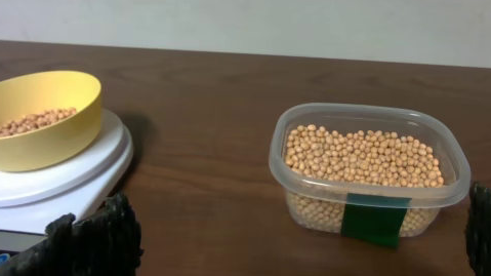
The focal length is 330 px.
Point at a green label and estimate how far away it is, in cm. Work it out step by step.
Position in the image: (371, 223)
Edge pixels: (344, 210), (401, 223)
Apparent size = √((401 − 344)² + (223 − 210)²) = 58 px
Physical size ≈ 4.7 cm
Depth = focal length × physical size / apparent size = 330 × 4.7 / 58 = 26.7 cm
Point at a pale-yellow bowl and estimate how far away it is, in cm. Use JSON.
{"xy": [32, 93], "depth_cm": 33.8}
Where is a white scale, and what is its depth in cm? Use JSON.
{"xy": [17, 200], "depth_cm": 27.1}
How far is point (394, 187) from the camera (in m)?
0.242
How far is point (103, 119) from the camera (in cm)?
35.3
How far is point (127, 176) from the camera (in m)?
0.340
